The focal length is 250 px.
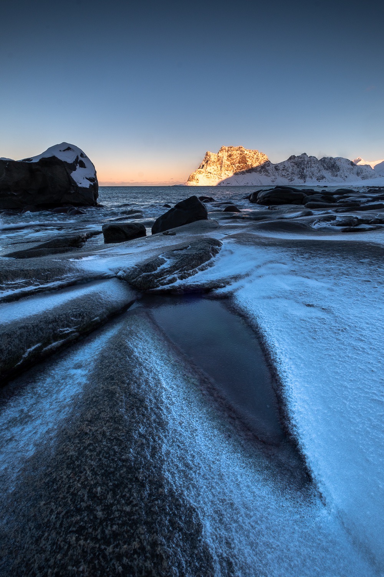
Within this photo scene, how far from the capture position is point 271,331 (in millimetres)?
2293

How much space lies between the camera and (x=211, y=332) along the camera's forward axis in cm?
257

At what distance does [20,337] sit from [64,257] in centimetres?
252

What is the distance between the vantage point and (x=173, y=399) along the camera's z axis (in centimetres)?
168

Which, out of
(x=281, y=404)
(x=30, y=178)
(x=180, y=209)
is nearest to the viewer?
(x=281, y=404)

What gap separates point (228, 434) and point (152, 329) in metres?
1.38

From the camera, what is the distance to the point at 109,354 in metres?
2.08

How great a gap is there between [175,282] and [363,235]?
4105mm

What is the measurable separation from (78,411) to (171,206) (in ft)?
71.5

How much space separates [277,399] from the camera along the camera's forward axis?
171cm

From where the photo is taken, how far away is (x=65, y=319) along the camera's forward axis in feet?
8.14

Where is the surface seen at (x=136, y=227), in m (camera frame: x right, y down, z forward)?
(-1.74, -1.93, 7.94)

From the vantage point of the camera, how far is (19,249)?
20.4ft

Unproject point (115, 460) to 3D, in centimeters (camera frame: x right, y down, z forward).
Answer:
(-38, 84, 123)

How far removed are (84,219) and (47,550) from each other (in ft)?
51.5

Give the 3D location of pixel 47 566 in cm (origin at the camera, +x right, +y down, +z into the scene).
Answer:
(-51, 99, 90)

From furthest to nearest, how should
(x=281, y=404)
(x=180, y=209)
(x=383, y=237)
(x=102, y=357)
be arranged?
(x=180, y=209) > (x=383, y=237) > (x=102, y=357) > (x=281, y=404)

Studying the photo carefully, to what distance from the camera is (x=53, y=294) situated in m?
3.23

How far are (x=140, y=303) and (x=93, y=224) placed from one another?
33.6ft

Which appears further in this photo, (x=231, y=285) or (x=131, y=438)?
(x=231, y=285)

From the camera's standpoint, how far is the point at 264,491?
1174 millimetres

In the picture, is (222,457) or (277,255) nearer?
(222,457)
